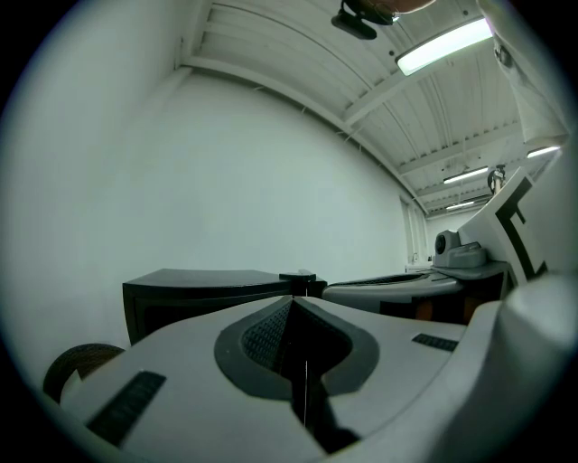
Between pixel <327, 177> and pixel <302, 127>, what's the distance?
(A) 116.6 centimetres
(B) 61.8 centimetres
(B) 61.8 centimetres
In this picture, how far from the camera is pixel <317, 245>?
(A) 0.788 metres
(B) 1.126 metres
(B) 1.126 metres
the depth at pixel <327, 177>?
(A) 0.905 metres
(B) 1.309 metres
(B) 1.309 metres
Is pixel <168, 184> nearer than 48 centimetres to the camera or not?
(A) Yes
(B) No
(B) No
